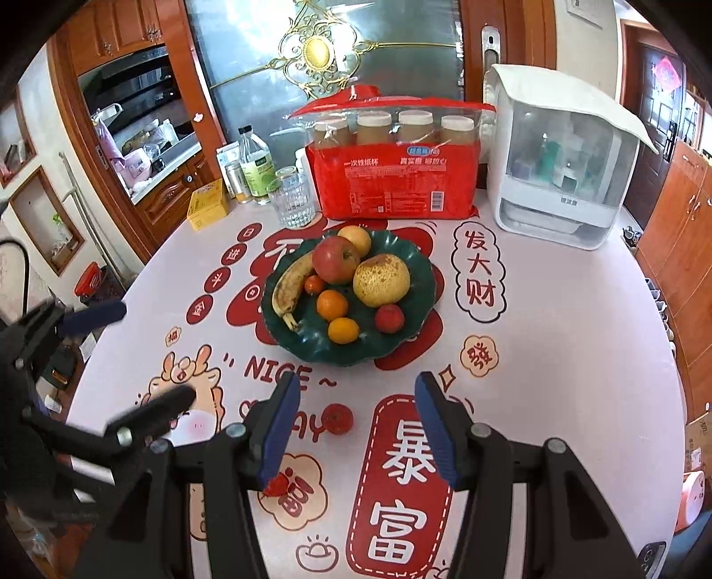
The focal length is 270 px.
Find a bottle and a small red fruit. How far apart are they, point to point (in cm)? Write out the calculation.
Bottle: pixel (256, 159), depth: about 49.2 cm
Small red fruit: pixel (389, 316), depth: about 30.7 cm
Gap across the image: about 41.2 cm
Depth gap = 49.2 - 30.7 = 18.5 cm
Straight-line distance = sqrt(gap across the image^2 + depth gap^2) = sqrt(41.2^2 + 18.5^2) = 45.2 cm
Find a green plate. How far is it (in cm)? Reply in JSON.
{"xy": [310, 342], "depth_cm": 32.2}
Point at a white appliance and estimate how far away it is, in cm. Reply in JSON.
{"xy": [562, 145], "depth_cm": 26.9}
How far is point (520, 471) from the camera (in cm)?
6.1
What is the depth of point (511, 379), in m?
0.27
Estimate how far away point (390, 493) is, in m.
0.22
